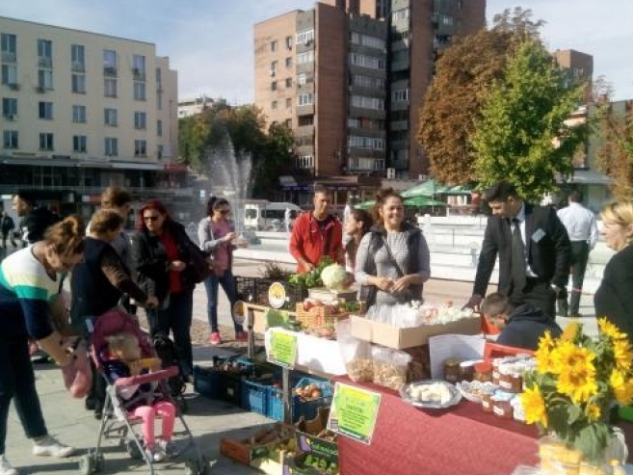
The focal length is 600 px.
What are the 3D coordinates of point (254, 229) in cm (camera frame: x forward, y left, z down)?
(3298, 338, -42)

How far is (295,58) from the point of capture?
60.1 meters

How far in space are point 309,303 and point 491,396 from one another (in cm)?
193

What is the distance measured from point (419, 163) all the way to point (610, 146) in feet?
124

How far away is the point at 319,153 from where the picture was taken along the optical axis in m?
58.1

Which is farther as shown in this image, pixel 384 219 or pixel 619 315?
pixel 384 219

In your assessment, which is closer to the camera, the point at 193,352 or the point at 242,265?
the point at 193,352

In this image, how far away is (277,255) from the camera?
1931 centimetres

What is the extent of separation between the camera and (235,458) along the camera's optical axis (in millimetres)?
4284

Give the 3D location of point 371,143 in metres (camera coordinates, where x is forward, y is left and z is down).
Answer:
(62.39, -5.72, -9.82)

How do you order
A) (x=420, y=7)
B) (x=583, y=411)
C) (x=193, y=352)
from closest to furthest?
(x=583, y=411)
(x=193, y=352)
(x=420, y=7)

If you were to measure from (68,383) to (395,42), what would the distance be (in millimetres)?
63193

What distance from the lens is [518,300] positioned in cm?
481

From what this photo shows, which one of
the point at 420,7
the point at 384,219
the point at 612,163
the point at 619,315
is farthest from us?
the point at 420,7

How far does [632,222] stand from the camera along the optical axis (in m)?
3.17

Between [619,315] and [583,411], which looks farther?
[619,315]

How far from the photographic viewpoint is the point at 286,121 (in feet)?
200

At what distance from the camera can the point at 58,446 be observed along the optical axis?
4388 mm

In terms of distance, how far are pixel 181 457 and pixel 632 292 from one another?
3.21m

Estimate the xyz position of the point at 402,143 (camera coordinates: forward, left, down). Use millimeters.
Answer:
(63232, -9048, -9957)

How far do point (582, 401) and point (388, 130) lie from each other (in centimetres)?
6370

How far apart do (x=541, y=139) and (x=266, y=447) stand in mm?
23310

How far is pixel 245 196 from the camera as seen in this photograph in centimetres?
5695
